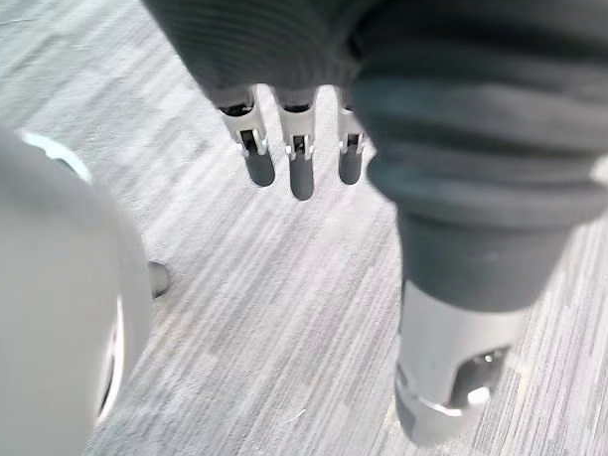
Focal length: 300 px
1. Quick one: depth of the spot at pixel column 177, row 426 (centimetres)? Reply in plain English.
From the lens, the spot at pixel column 177, row 426 is about 46.6 centimetres away.
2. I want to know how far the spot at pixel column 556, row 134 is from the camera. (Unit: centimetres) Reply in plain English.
The spot at pixel column 556, row 134 is at a depth of 6.2 centimetres.
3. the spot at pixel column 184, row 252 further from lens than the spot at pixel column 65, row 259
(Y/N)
Y
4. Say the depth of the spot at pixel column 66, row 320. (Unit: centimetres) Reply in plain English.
Seen from the camera, the spot at pixel column 66, row 320 lies at a depth of 19.4 centimetres.
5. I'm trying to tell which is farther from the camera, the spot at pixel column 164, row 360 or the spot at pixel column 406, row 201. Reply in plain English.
Comparing the spot at pixel column 164, row 360 with the spot at pixel column 406, row 201, the object at greater depth is the spot at pixel column 164, row 360.
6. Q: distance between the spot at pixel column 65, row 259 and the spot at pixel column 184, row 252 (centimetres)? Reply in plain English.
The distance separating the spot at pixel column 65, row 259 and the spot at pixel column 184, row 252 is roughly 31.3 centimetres.
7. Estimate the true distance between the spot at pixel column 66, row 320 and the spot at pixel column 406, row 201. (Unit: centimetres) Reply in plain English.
A string stretched from the spot at pixel column 66, row 320 to the spot at pixel column 406, row 201 would measure 22.7 centimetres.
